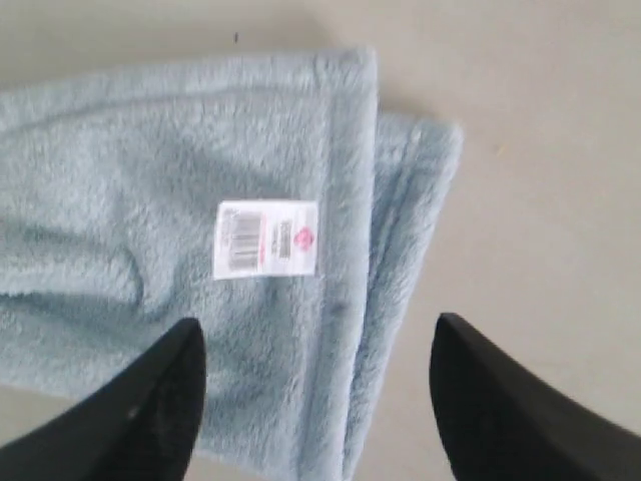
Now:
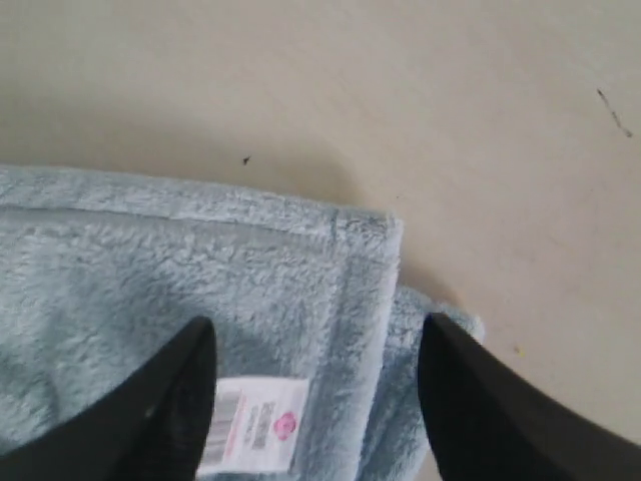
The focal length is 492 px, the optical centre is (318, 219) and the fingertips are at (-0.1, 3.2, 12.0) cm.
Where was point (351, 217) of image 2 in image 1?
[328, 59]
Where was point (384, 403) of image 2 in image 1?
[386, 213]
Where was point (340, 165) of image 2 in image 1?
[315, 20]
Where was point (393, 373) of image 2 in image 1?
[389, 189]
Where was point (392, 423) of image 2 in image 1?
[394, 227]
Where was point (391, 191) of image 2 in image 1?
[362, 29]
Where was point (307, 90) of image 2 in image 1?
out of view
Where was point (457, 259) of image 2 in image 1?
[430, 77]
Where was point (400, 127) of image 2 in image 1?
out of view
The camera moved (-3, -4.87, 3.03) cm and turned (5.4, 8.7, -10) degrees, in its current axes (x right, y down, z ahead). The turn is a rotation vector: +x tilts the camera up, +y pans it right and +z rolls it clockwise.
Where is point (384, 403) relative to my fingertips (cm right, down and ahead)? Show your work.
In image 1: (386, 213)
Lens distortion: small
With the camera's turn undone = (386, 213) rotated by (-5.4, -8.7, 10) degrees = (307, 265)
Disparity in y = 265 − 403 = -138 px
Pixels from centre = 265 − 219 = 46 px
Depth = (focal length × move down − pixels from centre × move ahead) ÷ disparity = (492 × (-4.87) − 46 × 3.03) ÷ (-138) = (-2396.04 − 139.38) ÷ (-138) = -2535.42 ÷ (-138) = 18.4 cm
Right of the camera = (x − centre x) × depth ÷ focal length = (384 − 318) × 18.4 ÷ 492 = 2.5 cm
Down from the camera = (y − centre y) × depth ÷ focal length = (403 − 219) × 18.4 ÷ 492 = 6.9 cm
Offset = (right, down, depth) − fingertips = (2.5, 6.9, 18.4) − (-0.1, 3.2, 12.0) = (2.6, 3.7, 6.4) cm
Between the fingers? no
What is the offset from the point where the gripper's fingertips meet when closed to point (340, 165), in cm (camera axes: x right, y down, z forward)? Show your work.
In image 1: (315, 20)
Lens distortion: small
With the camera's turn undone = (315, 20) rotated by (-5.4, -8.7, 10) degrees = (271, 67)
Disparity in y = 67 − 165 = -98 px
Pixels from centre = 67 − 219 = -152 px
Depth = (focal length × move down − pixels from centre × move ahead) ÷ disparity = (492 × (-4.87) − (-152) × 3.03) ÷ (-98) = (-2396.04 − (-460.56)) ÷ (-98) = -1935.48 ÷ (-98) = 19.7 cm
Right of the camera = (x − centre x) × depth ÷ focal length = (340 − 318) × 19.7 ÷ 492 = 0.9 cm
Down from the camera = (y − centre y) × depth ÷ focal length = (165 − 219) × 19.7 ÷ 492 = -2.2 cm
Offset = (right, down, depth) − fingertips = (0.9, -2.2, 19.7) − (-0.1, 3.2, 12.0) = (1.0, -5.4, 7.7) cm
Between the fingers? no
